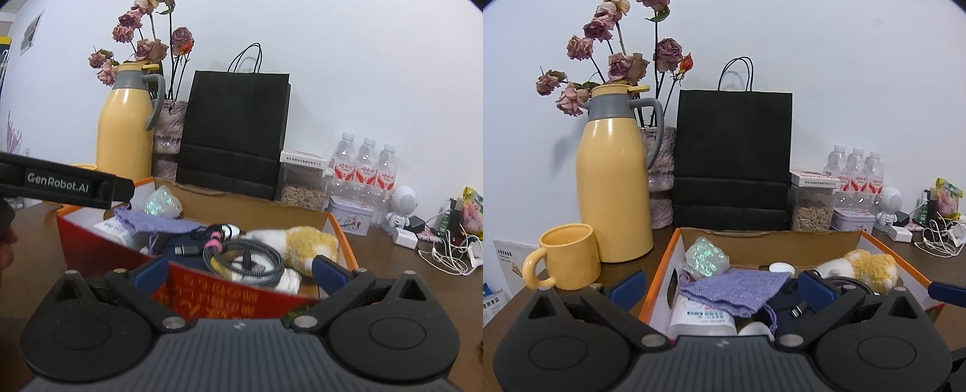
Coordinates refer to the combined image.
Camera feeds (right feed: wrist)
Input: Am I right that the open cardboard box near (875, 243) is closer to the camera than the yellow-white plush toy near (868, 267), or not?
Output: no
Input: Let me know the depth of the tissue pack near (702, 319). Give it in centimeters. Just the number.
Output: 19.7
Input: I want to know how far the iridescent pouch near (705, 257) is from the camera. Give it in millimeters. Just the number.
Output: 313
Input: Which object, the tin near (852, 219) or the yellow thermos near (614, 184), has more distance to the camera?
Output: tin
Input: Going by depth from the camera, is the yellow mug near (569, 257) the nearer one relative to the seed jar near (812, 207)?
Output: yes
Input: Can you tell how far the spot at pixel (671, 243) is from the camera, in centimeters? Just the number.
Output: 29.8
